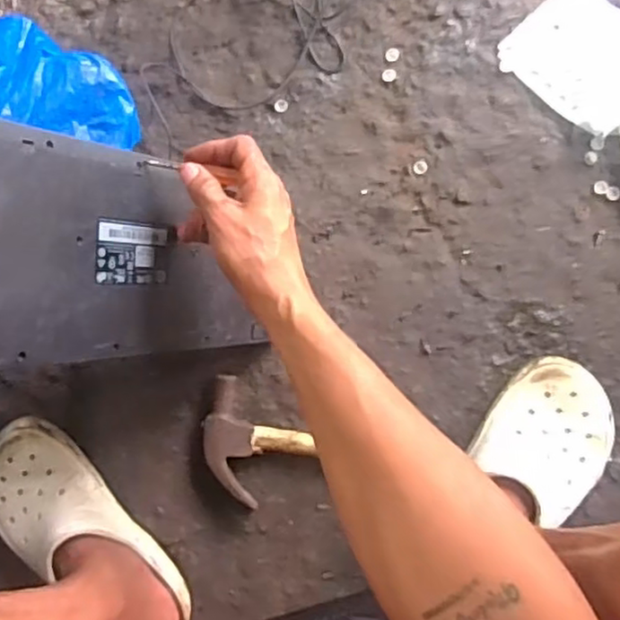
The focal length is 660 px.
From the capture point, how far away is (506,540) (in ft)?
1.185

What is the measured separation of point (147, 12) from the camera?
0.714 meters

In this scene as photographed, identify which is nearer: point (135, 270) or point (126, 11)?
point (135, 270)

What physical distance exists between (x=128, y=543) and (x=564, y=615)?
17.13 inches

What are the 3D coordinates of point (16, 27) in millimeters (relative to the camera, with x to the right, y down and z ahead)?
(-314, -302, 649)

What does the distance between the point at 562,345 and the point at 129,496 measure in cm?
46.7

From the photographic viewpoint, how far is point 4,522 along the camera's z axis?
65.7 cm

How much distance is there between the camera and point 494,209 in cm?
71.2

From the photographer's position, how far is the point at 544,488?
65.6 cm

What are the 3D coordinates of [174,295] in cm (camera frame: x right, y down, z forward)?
(-11.6, -1.4, 54.8)

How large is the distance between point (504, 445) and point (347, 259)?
0.232 metres

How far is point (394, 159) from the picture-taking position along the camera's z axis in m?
0.716

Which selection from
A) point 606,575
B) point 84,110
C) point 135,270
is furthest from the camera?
point 84,110

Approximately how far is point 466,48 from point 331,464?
0.506m

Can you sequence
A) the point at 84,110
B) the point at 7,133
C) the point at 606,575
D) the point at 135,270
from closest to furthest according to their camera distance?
the point at 7,133
the point at 606,575
the point at 135,270
the point at 84,110

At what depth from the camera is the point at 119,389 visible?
0.700 metres

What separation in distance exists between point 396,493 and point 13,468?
0.446m

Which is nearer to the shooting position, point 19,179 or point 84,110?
point 19,179

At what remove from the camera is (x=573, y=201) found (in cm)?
71.4

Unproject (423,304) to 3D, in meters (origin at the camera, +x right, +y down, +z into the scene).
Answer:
(0.113, -0.010, 0.709)

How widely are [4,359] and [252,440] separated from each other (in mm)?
320

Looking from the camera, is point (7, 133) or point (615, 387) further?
point (615, 387)

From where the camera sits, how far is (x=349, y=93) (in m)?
0.717
